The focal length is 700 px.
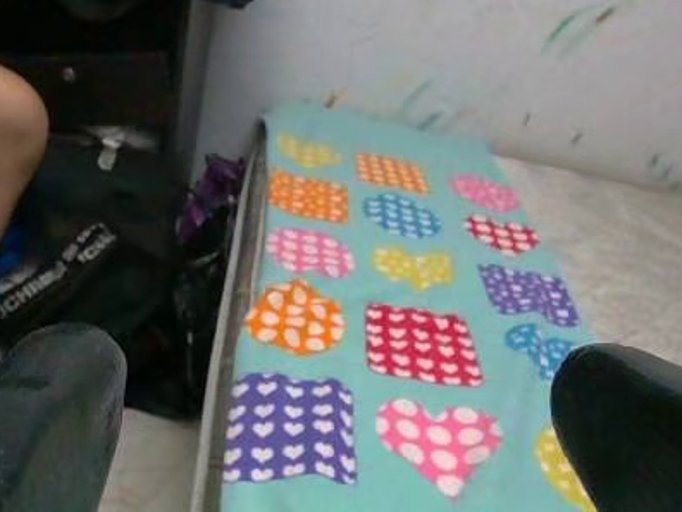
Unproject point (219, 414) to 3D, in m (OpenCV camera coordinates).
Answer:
(-0.122, 0.159, 0.685)

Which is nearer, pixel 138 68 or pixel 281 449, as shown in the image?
pixel 281 449

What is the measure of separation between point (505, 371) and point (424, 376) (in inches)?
4.36

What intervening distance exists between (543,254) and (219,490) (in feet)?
2.444

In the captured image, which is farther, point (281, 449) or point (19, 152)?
point (19, 152)

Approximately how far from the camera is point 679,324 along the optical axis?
1.055 meters

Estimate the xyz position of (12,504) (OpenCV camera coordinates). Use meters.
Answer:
(-0.030, 0.023, 0.060)

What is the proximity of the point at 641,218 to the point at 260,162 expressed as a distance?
77.5 cm

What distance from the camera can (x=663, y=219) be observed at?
146.0 cm

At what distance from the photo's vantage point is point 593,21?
1475 millimetres

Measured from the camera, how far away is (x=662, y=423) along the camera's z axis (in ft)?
0.263

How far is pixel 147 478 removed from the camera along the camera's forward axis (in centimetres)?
105.8

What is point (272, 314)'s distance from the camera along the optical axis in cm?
78.6

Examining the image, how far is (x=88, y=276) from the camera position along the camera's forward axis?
3.823 feet

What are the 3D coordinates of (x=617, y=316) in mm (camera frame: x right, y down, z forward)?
(398, 88, 1028)

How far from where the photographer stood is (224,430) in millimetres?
643

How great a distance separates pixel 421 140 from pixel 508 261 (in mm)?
460

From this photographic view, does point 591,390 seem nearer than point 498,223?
Yes

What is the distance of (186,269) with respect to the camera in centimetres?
108.7

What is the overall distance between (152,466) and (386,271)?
49.7 cm

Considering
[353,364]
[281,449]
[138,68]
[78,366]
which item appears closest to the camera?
[78,366]

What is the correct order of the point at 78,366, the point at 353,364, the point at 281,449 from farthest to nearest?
1. the point at 353,364
2. the point at 281,449
3. the point at 78,366

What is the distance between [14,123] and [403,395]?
554 mm
